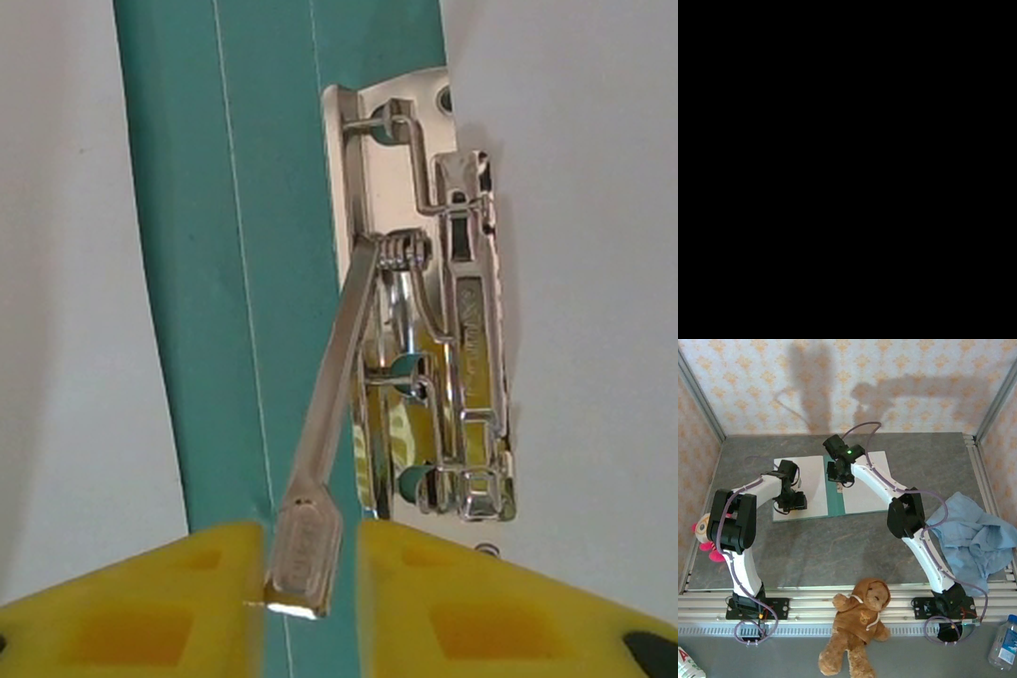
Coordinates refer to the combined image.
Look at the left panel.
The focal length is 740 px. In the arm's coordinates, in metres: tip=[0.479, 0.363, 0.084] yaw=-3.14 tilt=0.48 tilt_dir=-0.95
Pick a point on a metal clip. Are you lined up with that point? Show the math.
Metal clip: at (452, 322)
Where the gripper would land: (319, 544)
Error right in the image ≈ 0.012 m
Error up in the image ≈ 0.023 m
Image right, in the arm's axes = (cos(yaw), sin(yaw)) = (cos(-3.14), sin(-3.14)) = (-1.000, -0.002)
Image up, in the arm's axes = (-sin(yaw), cos(yaw)) = (0.002, -1.000)
Move = error right × image right + error up × image up = 0.012 × (-1.000, -0.002) + 0.023 × (0.002, -1.000) = (-0.012, -0.023) m
Target = tip + move = (0.479, 0.363) + (-0.012, -0.023) = (0.467, 0.340) m
Length of the move = √((-0.012)² + (-0.023)²) = 0.026 m
Lined up (within 0.02 m)? 0.026 ≥ 0.02, so no
